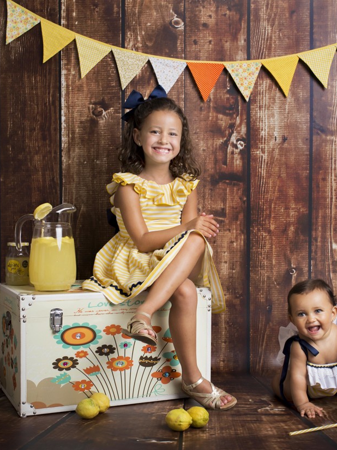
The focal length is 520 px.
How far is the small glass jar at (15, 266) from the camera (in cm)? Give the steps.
Endpoints: (14, 242), (14, 285)
True span: about 14.4 cm
Apparent span = 285 - 242 = 43 px
Depth = focal length * true span / apparent span = 520 * 14.4 / 43 = 174.1 cm
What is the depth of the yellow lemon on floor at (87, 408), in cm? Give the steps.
Endpoints: (75, 409), (99, 409)
True span: about 6.8 cm
Apparent span = 99 - 75 = 24 px
Depth = focal length * true span / apparent span = 520 * 6.8 / 24 = 147.3 cm
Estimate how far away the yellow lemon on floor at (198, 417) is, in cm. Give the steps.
Endpoints: (197, 406), (197, 428)
True span: about 5.8 cm
Apparent span = 428 - 406 = 22 px
Depth = focal length * true span / apparent span = 520 * 5.8 / 22 = 137.1 cm
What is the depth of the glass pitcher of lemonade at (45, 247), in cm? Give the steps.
Endpoints: (46, 202), (46, 291)
True span: about 26.7 cm
Apparent span = 291 - 202 = 89 px
Depth = focal length * true span / apparent span = 520 * 26.7 / 89 = 156.0 cm
